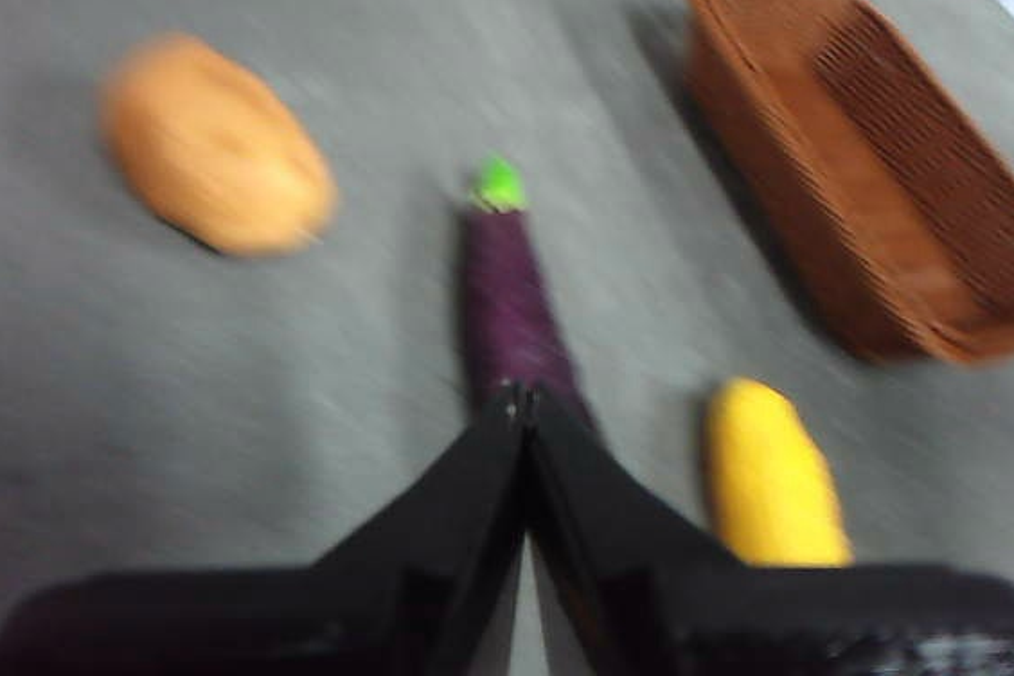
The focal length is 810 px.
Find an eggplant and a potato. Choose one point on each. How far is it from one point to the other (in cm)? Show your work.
Eggplant: at (513, 338), depth ≈ 31.4 cm
Potato: at (200, 135), depth ≈ 28.8 cm
Difference in the image plane ≈ 13.3 cm
Depth difference = 31.4 - 28.8 = 2.6 cm
Total distance = √(difference in the image plane² + depth difference²) = √(13.3² + 2.6²) = 13.6 cm
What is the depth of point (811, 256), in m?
0.46
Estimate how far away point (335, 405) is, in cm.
30.1
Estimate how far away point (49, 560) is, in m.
0.23
